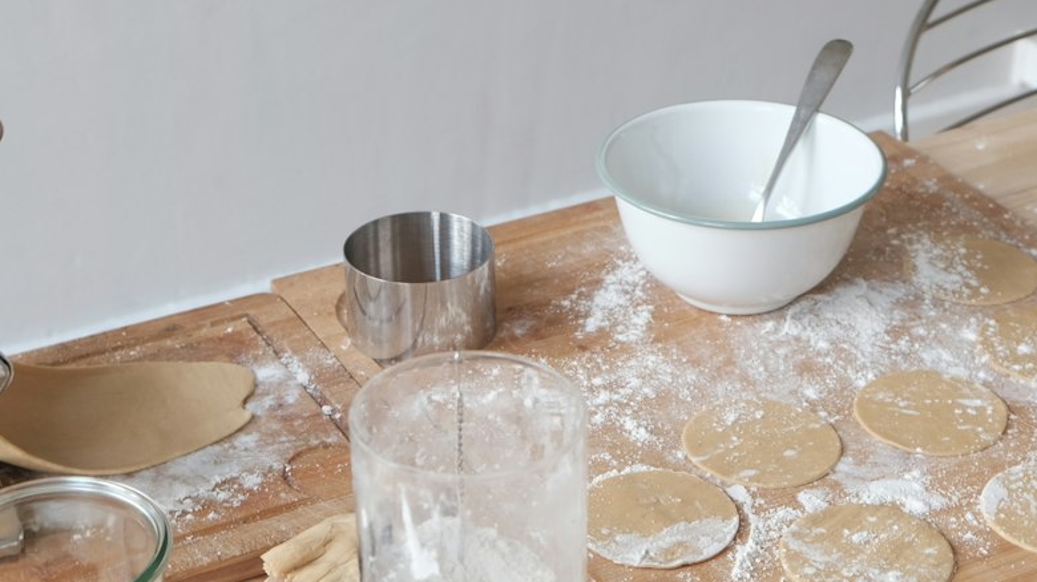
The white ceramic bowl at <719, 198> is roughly 0.5 feet across.
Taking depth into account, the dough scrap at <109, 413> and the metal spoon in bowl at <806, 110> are 1.5 feet apart.
